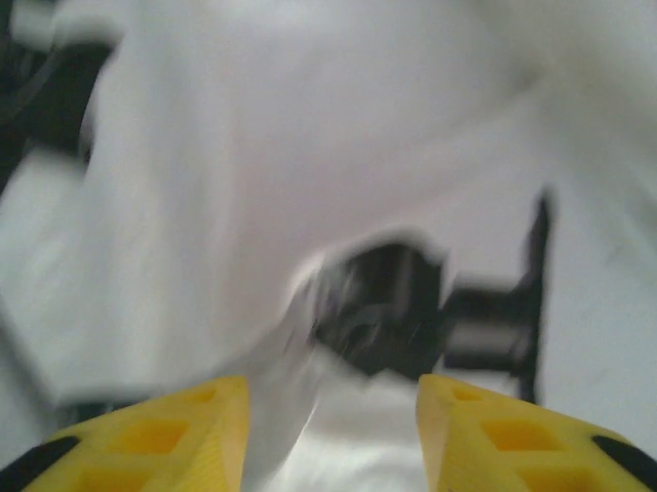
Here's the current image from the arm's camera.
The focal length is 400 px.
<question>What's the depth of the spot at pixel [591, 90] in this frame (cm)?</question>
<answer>About 16.3 centimeters.</answer>
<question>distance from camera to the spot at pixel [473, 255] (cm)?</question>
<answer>About 16.1 centimeters.</answer>
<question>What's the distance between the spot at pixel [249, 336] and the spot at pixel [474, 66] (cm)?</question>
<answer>About 13.5 centimeters.</answer>
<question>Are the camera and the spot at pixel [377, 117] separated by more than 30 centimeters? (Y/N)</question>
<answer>N.</answer>
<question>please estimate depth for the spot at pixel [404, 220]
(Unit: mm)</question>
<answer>About 155 millimeters.</answer>
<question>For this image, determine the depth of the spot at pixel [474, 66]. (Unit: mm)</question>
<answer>About 155 millimeters.</answer>
